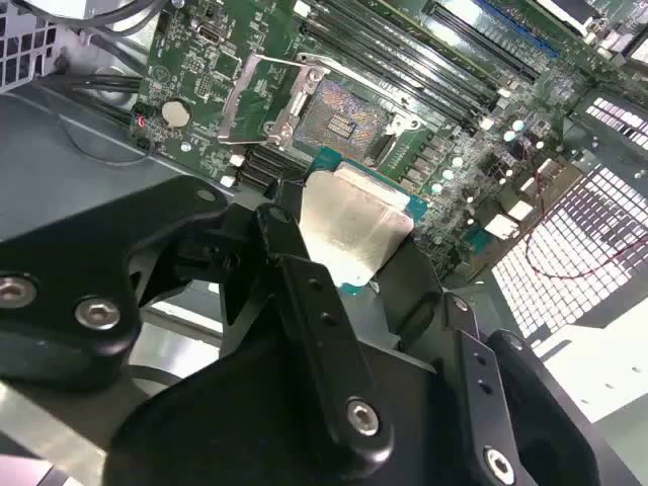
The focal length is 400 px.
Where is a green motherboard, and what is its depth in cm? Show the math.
Location: (451, 96)
Edges: (133, 138), (561, 138)
Apparent size = 561 - 133 = 428 px
Actual size ≈ 33.0 cm
Depth = focal length × actual size / apparent size = 400 × 33.0 / 428 = 30.8 cm
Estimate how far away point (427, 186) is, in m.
0.332
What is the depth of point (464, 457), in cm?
6.6
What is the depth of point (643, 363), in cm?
49.1
